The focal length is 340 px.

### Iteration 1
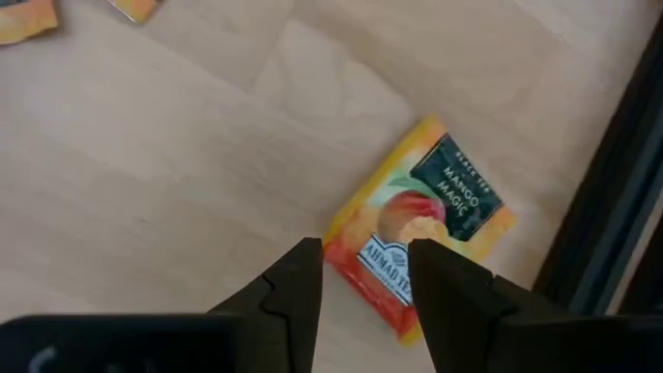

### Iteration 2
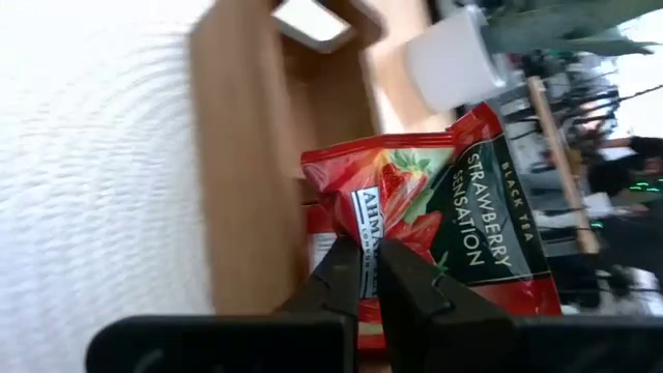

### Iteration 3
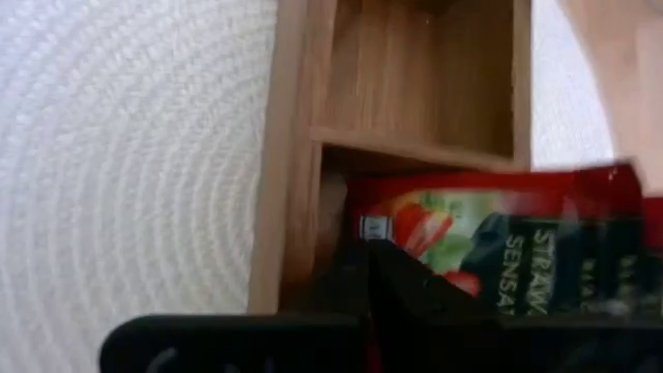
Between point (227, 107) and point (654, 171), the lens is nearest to point (227, 107).
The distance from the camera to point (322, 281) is 7 cm.
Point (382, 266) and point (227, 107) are 8 cm apart.
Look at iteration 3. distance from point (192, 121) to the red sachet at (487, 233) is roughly 11 cm
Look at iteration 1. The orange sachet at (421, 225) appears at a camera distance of 13 cm.
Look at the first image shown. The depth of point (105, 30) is 11 cm.
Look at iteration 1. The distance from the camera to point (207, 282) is 12 cm.
